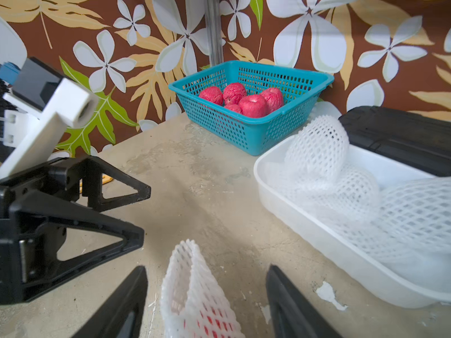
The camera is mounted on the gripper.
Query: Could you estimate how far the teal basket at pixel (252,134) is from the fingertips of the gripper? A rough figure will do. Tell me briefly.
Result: Approximately 308mm.
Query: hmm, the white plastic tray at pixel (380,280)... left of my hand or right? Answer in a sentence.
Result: For the white plastic tray, it's right.
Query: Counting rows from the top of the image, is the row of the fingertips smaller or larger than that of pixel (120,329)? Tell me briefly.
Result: The row number is smaller for the fingertips.
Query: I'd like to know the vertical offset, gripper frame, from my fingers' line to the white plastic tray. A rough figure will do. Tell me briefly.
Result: A correction of 87mm down.
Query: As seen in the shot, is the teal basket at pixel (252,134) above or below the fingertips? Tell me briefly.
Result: In the shot, the teal basket at pixel (252,134) is above the fingertips.
